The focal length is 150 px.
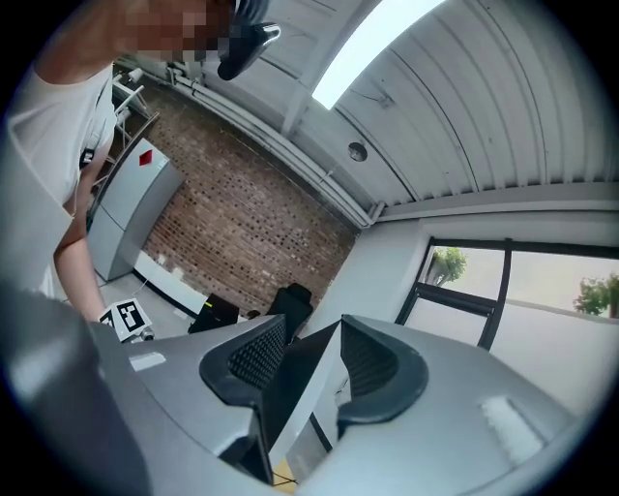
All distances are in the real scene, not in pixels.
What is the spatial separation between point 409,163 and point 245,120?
2070 mm

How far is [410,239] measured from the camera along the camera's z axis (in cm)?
160.9

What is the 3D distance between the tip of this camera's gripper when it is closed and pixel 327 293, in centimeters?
234.4

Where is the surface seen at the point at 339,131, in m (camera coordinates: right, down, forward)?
(0.326, -1.324, 1.443)

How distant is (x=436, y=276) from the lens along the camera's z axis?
1.381 meters

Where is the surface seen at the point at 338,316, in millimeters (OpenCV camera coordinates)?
(358, 946, 1813)

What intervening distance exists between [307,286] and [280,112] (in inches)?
99.81

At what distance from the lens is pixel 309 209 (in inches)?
86.21

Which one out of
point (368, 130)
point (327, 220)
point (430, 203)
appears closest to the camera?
point (368, 130)

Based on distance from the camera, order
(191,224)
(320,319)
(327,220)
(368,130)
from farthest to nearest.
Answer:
(327,220), (320,319), (191,224), (368,130)

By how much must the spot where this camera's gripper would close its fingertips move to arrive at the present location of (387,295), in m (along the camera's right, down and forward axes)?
(0.826, 0.502, 1.338)

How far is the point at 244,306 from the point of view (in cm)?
188.3

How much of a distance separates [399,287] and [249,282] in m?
1.881

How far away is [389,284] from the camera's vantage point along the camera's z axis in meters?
1.512

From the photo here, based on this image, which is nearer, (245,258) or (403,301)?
(403,301)

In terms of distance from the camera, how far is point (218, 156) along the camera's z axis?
1.641 meters

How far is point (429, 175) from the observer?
1252 mm

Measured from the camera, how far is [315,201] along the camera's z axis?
222.4 centimetres

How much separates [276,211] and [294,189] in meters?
0.439

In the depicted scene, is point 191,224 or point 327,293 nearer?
point 191,224

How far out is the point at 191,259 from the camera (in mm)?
1607

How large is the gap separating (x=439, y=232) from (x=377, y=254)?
2.803ft

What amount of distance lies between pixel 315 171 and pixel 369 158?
702 millimetres

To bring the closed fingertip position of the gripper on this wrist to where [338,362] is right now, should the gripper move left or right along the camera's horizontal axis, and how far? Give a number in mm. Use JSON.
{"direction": "right", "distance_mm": 302}

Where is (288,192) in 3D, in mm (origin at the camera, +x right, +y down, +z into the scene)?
(-340, -767, 2054)

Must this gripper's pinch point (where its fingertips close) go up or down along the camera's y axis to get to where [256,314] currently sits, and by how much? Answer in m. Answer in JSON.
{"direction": "down", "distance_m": 0.755}

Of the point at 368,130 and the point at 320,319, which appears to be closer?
the point at 368,130
